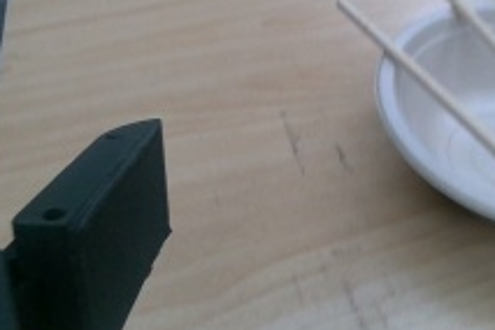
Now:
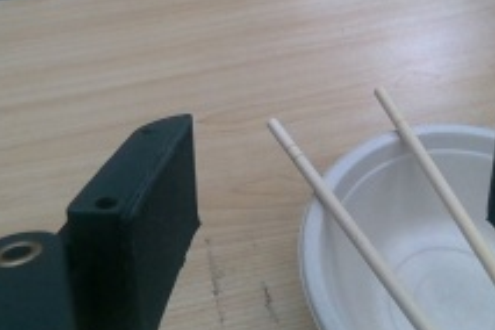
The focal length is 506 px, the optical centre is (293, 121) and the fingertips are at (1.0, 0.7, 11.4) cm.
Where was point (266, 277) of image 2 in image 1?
[337, 140]
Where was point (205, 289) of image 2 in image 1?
[285, 149]
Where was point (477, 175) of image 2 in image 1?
out of view
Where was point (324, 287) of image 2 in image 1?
[401, 120]
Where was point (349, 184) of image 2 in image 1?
[415, 48]
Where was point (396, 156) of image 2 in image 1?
[453, 30]
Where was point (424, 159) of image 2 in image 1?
[482, 29]
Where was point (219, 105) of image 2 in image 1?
[280, 9]
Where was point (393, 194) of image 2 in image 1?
[451, 64]
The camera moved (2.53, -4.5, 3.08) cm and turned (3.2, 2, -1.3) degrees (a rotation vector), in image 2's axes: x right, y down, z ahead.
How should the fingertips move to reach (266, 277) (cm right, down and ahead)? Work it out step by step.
Same point in image 1: (337, 140)
Lens distortion: small
Corrected for the turn = (337, 140) rotated by (-3.2, -2, 1.3) degrees = (319, 169)
Parallax in y = 169 − 277 = -108 px
Pixels from centre = 169 − 121 = 48 px
Depth = (focal length × move down − pixels from centre × move ahead) ÷ parallax = (506 × (-4.5) − 48 × 3.08) ÷ (-108) = (-2277 − 147.84) ÷ (-108) = -2424.84 ÷ (-108) = 22.5 cm
Right of the camera = (x − centre x) × depth ÷ focal length = (266 − 293) × 22.5 ÷ 506 = -1.2 cm
Down from the camera = (y − centre y) × depth ÷ focal length = (277 − 121) × 22.5 ÷ 506 = 6.9 cm
From the fingertips = (right, down, depth) − fingertips = (-1.2, 6.9, 22.5) − (1.0, 0.7, 11.4) = (-2.2, 6.2, 11.1) cm
Between the fingers? no
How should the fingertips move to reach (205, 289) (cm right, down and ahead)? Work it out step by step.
Same point in image 1: (285, 149)
Lens distortion: small
Corrected for the turn = (285, 149) rotated by (-3.2, -2, 1.3) degrees = (266, 177)
Parallax in y = 177 − 289 = -112 px
Pixels from centre = 177 − 121 = 56 px
Depth = (focal length × move down − pixels from centre × move ahead) ÷ parallax = (506 × (-4.5) − 56 × 3.08) ÷ (-112) = (-2277 − 172.48) ÷ (-112) = -2449.48 ÷ (-112) = 21.9 cm
Right of the camera = (x − centre x) × depth ÷ focal length = (205 − 293) × 21.9 ÷ 506 = -3.8 cm
Down from the camera = (y − centre y) × depth ÷ focal length = (289 − 121) × 21.9 ÷ 506 = 7.3 cm
From the fingertips = (right, down, depth) − fingertips = (-3.8, 7.3, 21.9) − (1.0, 0.7, 11.4) = (-4.8, 6.6, 10.5) cm
Between the fingers? no
